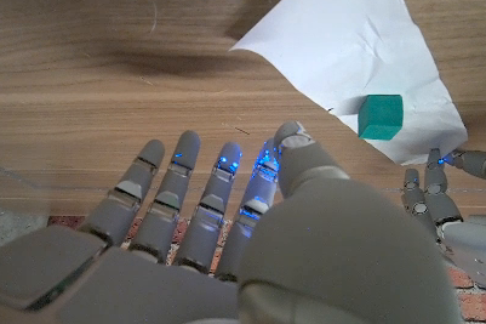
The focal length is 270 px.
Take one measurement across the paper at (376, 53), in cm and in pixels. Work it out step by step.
Real span ≈ 9.6 cm
Edges: (335, 114), (407, 9)
Span in the image = √((407 − 335)² + (114 − 9)²) = 127 px
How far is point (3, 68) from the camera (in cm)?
21.8
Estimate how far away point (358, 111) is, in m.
0.25
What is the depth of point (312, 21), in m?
0.17
